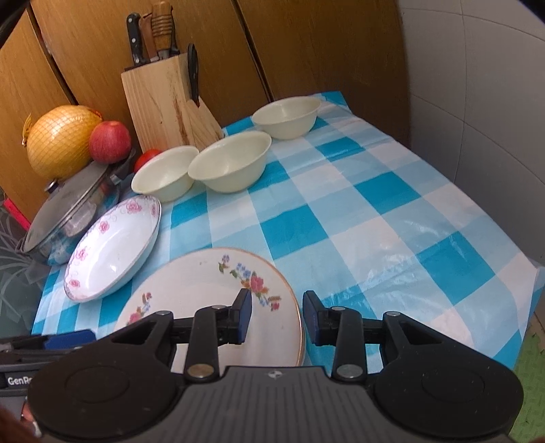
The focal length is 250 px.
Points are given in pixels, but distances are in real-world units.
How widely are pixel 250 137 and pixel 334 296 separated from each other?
24.9 cm

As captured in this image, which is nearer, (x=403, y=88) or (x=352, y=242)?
(x=352, y=242)

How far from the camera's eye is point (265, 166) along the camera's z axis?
31.3 cm

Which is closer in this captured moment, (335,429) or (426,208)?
(335,429)

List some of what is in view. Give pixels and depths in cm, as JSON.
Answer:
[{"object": "knife block", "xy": [164, 102], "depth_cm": 35.5}, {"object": "blue checked cloth", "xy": [375, 211], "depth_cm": 23.4}, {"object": "flowered plate", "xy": [204, 290], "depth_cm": 19.6}]

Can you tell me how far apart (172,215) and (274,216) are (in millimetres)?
154

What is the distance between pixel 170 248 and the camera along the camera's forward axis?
11.25 inches

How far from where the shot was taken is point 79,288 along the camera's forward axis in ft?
0.850

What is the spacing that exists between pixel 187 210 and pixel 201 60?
31.1 centimetres

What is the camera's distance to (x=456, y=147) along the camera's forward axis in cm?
46.2

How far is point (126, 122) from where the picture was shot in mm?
421

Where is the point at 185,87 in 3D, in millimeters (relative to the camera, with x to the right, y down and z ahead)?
(-147, -245, 348)

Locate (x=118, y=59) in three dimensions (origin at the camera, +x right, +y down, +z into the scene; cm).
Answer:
(-29.9, -33.9, 32.7)

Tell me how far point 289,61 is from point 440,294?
49.2 cm

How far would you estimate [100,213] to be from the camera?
1.147ft

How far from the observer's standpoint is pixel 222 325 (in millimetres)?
94

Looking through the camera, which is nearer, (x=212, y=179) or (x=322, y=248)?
(x=322, y=248)

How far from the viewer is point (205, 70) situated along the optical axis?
407 mm
